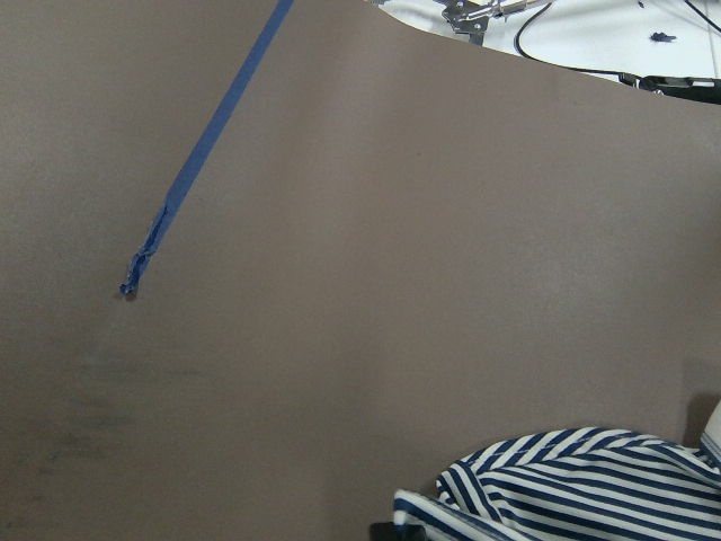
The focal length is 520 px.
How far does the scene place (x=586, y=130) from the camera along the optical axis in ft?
1.131

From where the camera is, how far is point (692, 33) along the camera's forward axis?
601 millimetres

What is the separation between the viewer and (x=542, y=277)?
28.4cm

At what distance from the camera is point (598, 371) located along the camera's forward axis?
261 millimetres

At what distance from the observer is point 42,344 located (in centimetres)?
23.6

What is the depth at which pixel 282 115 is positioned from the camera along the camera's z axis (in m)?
0.320

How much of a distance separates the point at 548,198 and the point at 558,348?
0.096 metres

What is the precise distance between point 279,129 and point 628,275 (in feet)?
0.712

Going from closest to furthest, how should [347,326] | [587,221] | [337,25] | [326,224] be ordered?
[347,326] → [326,224] → [587,221] → [337,25]

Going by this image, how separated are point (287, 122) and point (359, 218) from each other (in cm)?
8.1

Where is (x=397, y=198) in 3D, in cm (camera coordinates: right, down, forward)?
(2.1, -4.3, 29.9)

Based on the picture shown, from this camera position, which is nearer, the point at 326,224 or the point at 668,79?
the point at 326,224

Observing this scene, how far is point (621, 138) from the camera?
34.5 centimetres

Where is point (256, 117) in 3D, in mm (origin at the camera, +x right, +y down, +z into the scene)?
(-63, -94, 317)

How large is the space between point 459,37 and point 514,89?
0.207 metres

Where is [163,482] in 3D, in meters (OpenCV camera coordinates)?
(-0.081, 0.086, 0.214)

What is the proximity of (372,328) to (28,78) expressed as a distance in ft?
0.841

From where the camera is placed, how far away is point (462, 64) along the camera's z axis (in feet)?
1.187

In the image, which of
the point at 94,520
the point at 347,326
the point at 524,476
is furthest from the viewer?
the point at 347,326

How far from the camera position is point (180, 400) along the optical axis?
231mm

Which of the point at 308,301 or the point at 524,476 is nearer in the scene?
the point at 524,476

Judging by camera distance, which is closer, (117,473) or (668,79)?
(117,473)

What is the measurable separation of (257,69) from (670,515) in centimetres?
33.1
